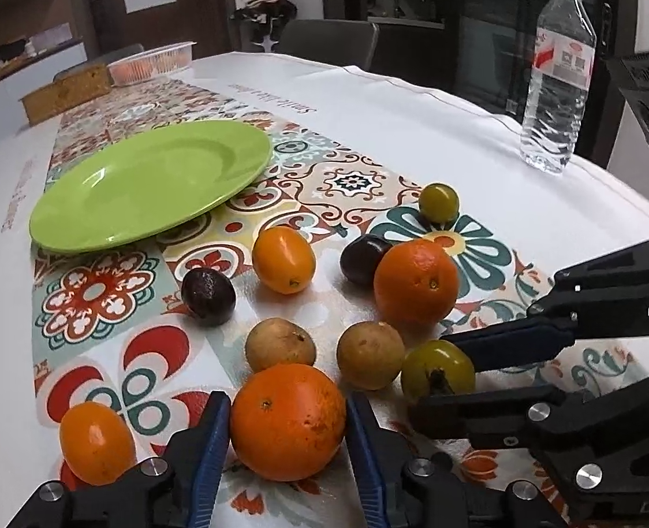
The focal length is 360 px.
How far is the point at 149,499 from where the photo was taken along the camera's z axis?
57 mm

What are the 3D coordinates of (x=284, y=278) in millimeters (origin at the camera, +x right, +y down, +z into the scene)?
(-19, 7, 164)

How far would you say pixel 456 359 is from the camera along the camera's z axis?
12.2 cm

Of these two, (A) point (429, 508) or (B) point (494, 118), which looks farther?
(B) point (494, 118)

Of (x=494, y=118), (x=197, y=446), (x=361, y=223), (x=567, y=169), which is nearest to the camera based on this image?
(x=197, y=446)

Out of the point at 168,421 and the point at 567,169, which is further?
the point at 567,169

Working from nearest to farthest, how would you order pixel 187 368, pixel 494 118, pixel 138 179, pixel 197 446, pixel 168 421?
pixel 197 446 < pixel 168 421 < pixel 187 368 < pixel 138 179 < pixel 494 118

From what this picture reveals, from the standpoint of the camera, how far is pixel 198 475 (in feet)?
0.225

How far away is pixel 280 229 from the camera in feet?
0.585

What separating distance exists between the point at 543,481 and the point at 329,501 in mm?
89

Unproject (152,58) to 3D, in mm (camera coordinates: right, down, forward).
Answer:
(-432, -566, 751)

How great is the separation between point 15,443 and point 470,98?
1.688 meters

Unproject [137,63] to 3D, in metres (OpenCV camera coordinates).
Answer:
(-0.470, -0.555, 0.743)

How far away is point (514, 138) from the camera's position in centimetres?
39.2

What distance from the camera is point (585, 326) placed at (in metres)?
0.109

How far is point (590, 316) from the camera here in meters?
0.108

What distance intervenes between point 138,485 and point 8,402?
0.476 ft

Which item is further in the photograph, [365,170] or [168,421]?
[365,170]

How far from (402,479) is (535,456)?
4.1 cm

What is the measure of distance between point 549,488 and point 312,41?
37.21 inches

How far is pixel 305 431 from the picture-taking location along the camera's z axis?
9.5 cm

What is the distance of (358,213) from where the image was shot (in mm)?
240

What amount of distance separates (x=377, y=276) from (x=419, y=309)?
2.4 cm
